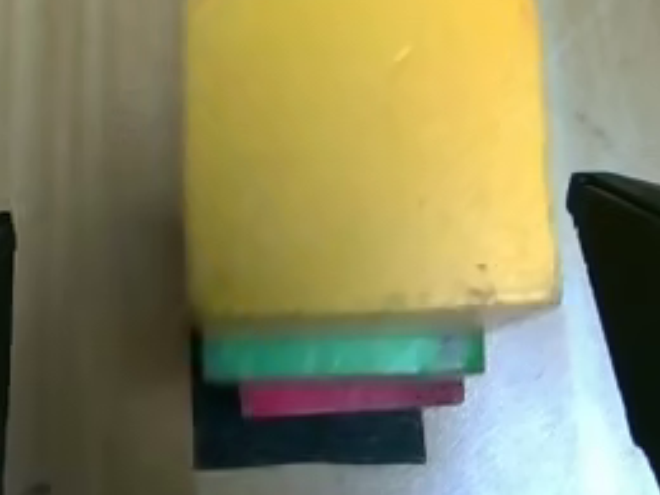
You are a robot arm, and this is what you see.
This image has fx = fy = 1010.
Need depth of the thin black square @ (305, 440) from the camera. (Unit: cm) 21.7 cm
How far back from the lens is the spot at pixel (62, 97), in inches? 9.0 in
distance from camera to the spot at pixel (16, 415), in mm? 215 mm
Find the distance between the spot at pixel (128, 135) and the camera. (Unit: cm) 22.8 cm
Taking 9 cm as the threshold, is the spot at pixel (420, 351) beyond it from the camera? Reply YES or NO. YES
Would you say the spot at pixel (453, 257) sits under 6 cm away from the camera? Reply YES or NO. NO
